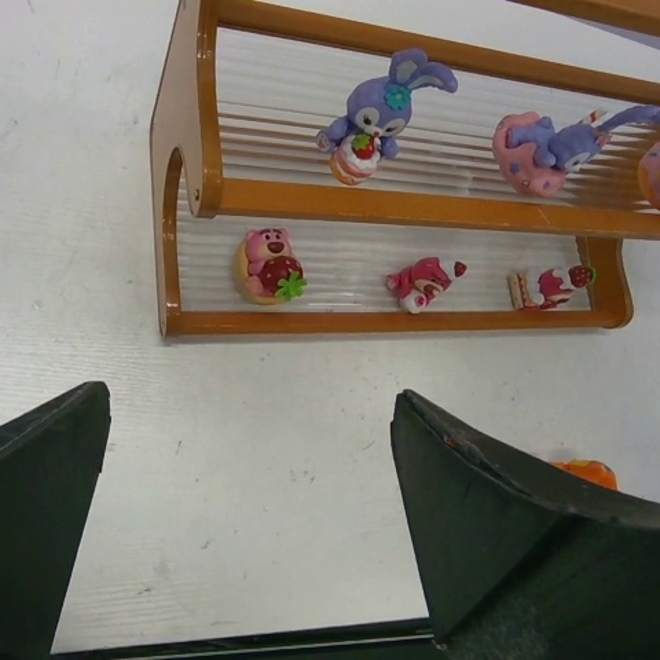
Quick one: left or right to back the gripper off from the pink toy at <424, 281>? left
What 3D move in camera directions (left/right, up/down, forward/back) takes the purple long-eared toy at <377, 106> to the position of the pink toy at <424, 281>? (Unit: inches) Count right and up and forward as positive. (3.0, -3.0, 7.1)
